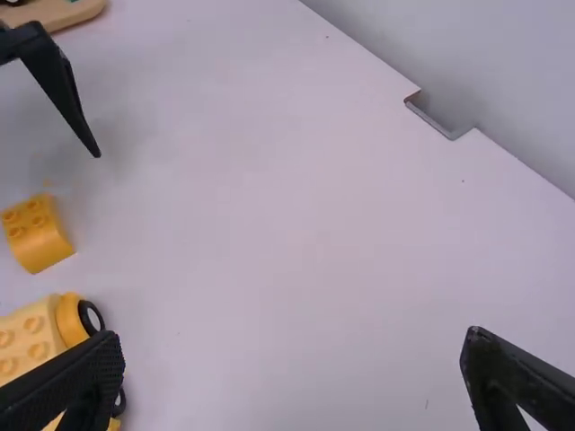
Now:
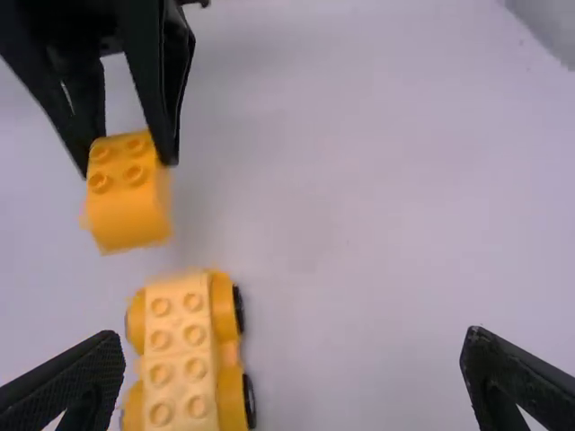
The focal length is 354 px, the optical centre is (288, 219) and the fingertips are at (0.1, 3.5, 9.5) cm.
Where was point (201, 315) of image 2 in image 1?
[44, 333]
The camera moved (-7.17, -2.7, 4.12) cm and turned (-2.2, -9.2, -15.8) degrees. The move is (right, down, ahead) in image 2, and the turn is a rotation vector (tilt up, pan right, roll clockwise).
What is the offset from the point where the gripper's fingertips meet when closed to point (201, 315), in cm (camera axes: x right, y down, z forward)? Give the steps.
Same point in image 1: (44, 333)
Lens distortion: small
Corrected for the turn = (44, 333) rotated by (2.2, 9.2, 15.8) degrees = (104, 252)
Shift in x = 104 − 201 = -97 px
Pixels from centre = 104 − 288 = -184 px
Depth = (focal length × move right − pixels from centre × move ahead) / shift = (354 × (-7.17) − (-184) × 4.12) / (-97) = (-2538.18 − (-758.08)) / (-97) = -1780.1 / (-97) = 18.4 cm
Right of the camera = (x − centre x) × depth / focal length = (201 − 288) × 18.4 / 354 = -4.5 cm
Down from the camera = (y − centre y) × depth / focal length = (315 − 219) × 18.4 / 354 = 5.0 cm
Offset = (right, down, depth) − fingertips = (-4.5, 5.0, 18.4) − (0.1, 3.5, 9.5) = (-4.6, 1.5, 8.9) cm
Between the fingers? no
